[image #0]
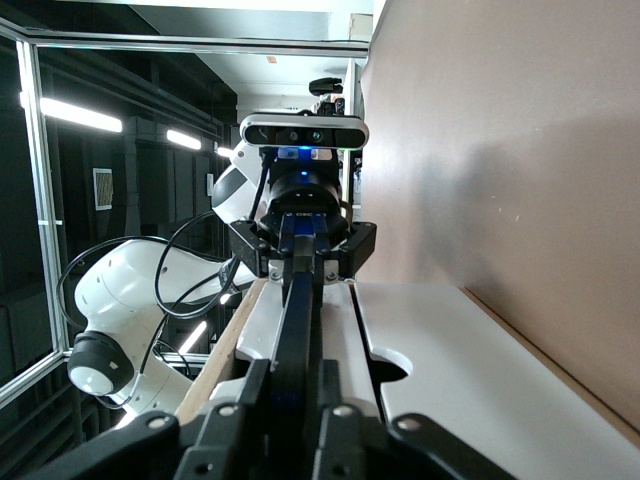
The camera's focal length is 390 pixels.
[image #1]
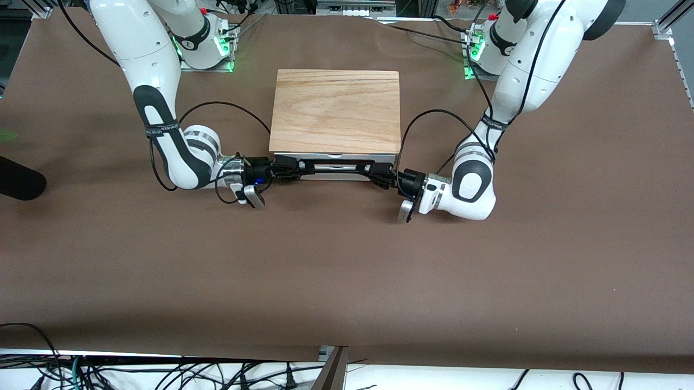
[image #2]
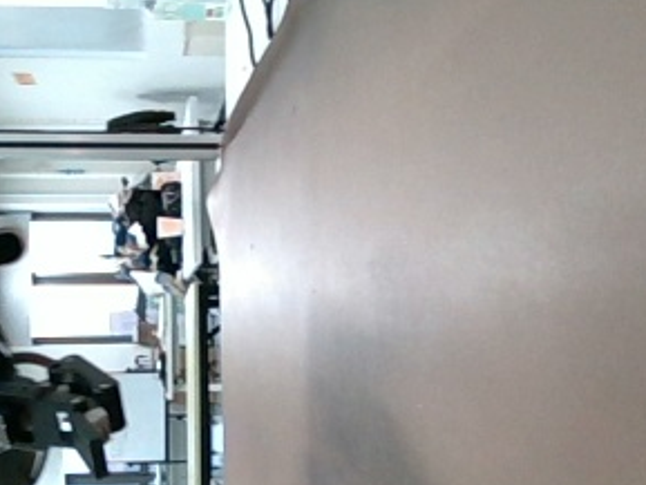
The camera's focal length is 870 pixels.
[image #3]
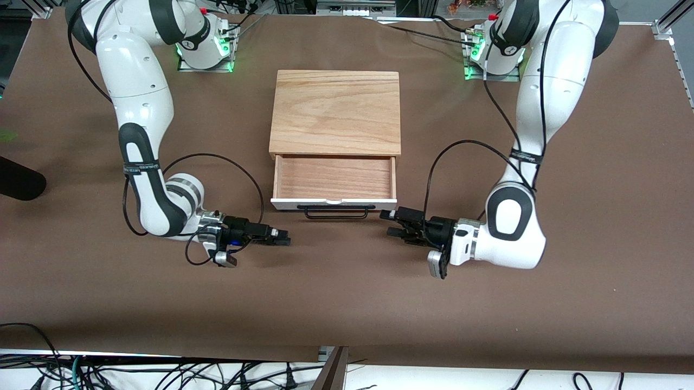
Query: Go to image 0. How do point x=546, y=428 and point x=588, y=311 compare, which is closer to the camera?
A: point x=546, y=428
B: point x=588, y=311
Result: A
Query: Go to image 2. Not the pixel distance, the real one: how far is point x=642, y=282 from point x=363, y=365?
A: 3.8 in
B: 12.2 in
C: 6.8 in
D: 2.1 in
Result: B
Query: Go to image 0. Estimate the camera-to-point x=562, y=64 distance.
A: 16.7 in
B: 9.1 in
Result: B
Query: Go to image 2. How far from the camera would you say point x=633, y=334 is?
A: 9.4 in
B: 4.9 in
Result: A
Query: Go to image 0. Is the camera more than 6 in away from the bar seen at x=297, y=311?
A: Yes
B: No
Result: A
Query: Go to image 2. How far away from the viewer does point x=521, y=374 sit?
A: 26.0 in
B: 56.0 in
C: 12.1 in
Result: C
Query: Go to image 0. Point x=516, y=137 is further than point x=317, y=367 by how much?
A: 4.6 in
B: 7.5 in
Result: A
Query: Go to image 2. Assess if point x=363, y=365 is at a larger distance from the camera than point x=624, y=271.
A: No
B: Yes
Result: B
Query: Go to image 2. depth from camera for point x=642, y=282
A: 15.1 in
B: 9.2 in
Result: B
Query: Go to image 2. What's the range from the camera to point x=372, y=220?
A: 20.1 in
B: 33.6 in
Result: A
